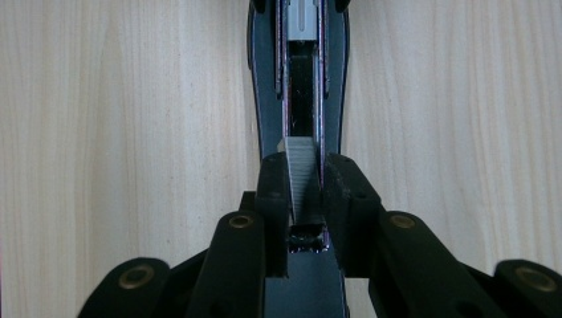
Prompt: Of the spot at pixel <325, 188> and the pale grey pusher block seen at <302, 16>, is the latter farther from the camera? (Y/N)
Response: Y

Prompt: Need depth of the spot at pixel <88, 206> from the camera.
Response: 162 millimeters

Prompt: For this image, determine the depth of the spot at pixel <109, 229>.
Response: 161 millimeters

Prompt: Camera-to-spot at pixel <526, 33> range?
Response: 159 millimeters

